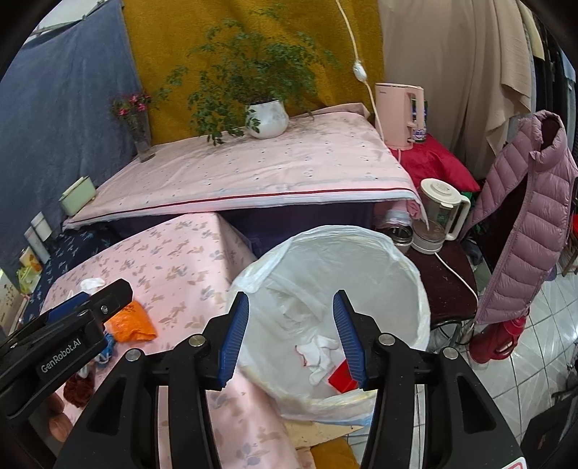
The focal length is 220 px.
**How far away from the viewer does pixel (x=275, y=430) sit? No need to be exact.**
In this image, the depth of pixel (x=275, y=430) is roughly 7 inches.

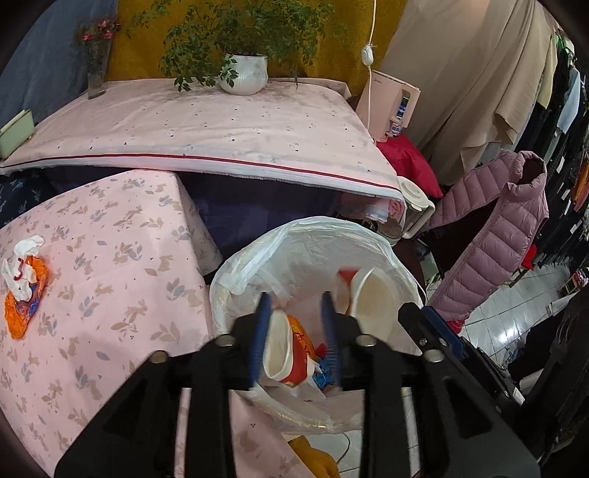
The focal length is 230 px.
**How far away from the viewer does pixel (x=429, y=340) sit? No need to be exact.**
In this image, the depth of pixel (x=429, y=340) is roughly 5 inches.

